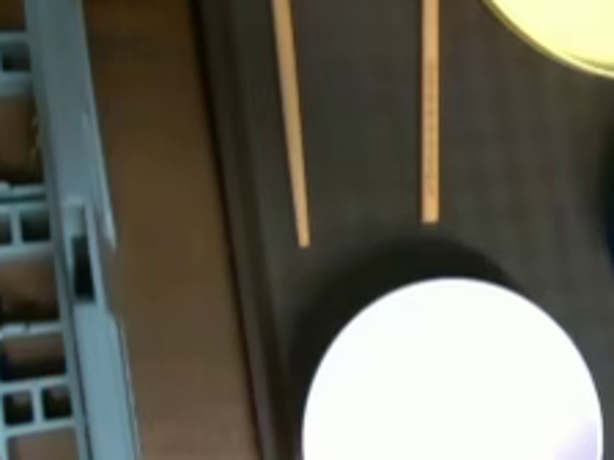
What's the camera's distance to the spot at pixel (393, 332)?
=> 35.6 cm.
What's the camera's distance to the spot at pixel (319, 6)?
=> 39.9 cm.
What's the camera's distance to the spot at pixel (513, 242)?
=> 39.5 cm.
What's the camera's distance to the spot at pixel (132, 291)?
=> 36.0 cm.
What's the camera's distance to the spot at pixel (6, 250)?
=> 33.9 cm.
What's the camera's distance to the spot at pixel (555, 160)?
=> 40.7 cm.
